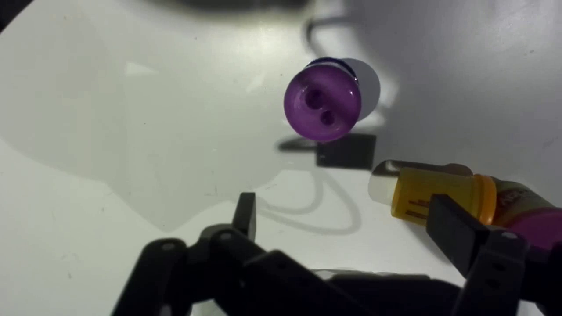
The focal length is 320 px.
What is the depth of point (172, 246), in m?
0.11
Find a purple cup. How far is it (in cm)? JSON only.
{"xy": [322, 95], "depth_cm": 18.1}
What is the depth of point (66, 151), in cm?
30.6
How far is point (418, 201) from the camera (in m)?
0.22
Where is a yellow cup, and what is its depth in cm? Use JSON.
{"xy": [471, 190], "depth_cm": 20.8}
